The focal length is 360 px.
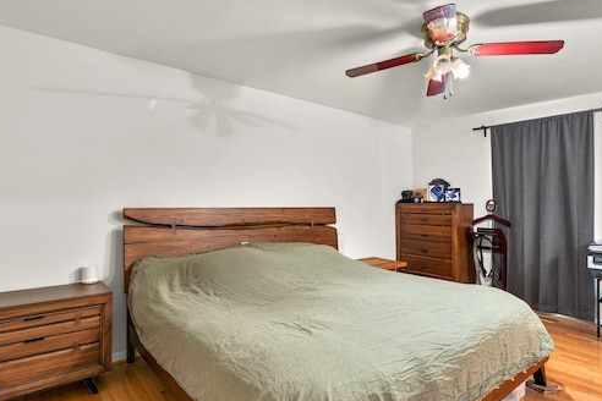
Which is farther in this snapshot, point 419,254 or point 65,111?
point 419,254

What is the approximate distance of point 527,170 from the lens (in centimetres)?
413

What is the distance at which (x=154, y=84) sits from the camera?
3.21 meters

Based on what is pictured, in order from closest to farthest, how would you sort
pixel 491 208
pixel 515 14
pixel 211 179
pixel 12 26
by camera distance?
pixel 515 14
pixel 12 26
pixel 211 179
pixel 491 208

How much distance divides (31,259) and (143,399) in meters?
1.29

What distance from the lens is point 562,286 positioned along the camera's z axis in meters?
3.81

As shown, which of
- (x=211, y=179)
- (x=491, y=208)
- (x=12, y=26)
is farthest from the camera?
(x=491, y=208)

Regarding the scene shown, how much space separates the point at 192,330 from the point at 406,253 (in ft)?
12.4

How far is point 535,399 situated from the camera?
2272mm

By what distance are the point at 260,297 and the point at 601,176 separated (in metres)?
3.80

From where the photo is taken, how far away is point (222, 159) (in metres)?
3.57

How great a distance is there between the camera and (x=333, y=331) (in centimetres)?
177

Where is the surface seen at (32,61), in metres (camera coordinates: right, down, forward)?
(-1.93, -1.01, 2.72)

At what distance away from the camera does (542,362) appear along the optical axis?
225 centimetres

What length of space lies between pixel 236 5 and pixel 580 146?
381 cm

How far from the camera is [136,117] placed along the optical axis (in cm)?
312

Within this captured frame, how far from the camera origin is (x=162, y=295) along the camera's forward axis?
2.53m

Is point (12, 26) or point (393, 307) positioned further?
point (12, 26)

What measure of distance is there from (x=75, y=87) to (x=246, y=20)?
1.50 m

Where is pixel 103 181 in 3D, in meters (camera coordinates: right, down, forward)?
(-1.57, -0.15, 2.97)

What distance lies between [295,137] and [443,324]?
9.24 ft

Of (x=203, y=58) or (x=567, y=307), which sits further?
(x=567, y=307)

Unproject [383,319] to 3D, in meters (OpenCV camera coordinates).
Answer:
(0.46, 0.66, 1.95)
